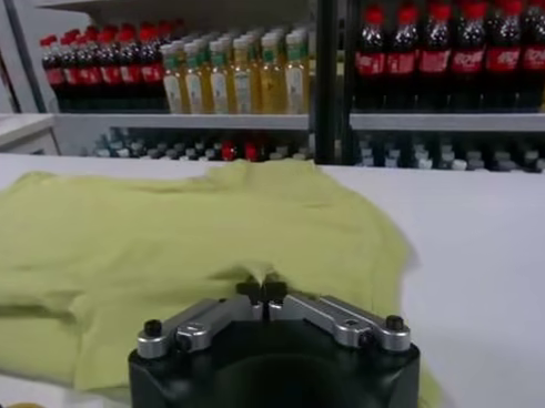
Checking: how far is the surface at (28, 315) from my camera right now in centimetres? No need to be exact. Format: JSON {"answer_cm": 29}
What's the distance from my viewpoint to the surface at (434, 287) in centimetres? No need to be exact. Format: JSON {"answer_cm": 30}
Compute the depth of the cloth near (232, 233) in camera coordinates. (Unit: centimetres) No need to be exact. Format: JSON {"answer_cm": 37}
